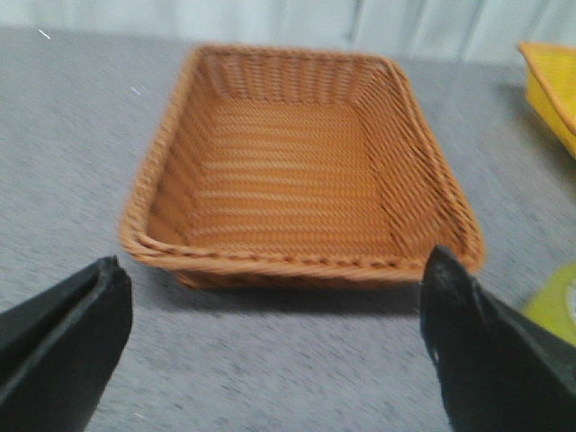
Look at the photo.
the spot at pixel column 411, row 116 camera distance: 43 centimetres
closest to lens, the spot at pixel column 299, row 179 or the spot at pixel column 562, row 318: the spot at pixel column 562, row 318
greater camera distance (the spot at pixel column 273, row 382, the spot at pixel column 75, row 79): the spot at pixel column 75, row 79
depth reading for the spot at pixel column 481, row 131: 55 centimetres
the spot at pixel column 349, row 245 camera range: 37 centimetres
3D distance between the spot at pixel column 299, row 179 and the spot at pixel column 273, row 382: 20 centimetres
